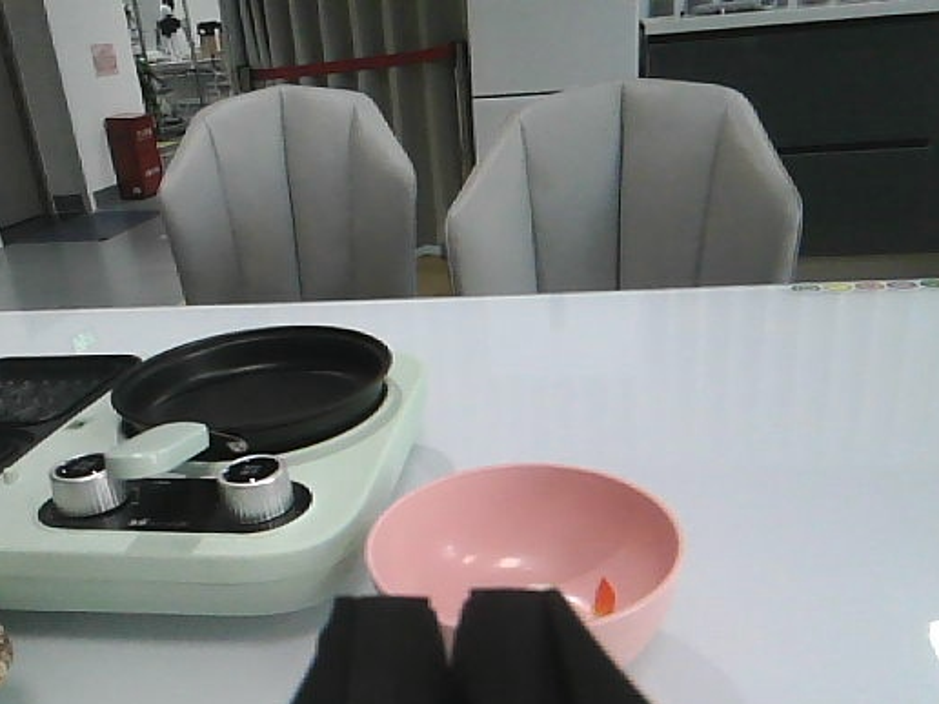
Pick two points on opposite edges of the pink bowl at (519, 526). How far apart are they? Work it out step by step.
Physical size ≈ 12.6 cm
Opposite edges: (369, 536), (674, 575)
Size in the image = sqrt((674 - 369)^2 + (575 - 536)^2) = 307 px
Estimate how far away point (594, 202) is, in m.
1.310
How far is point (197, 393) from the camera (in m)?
0.568
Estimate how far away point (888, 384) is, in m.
0.630
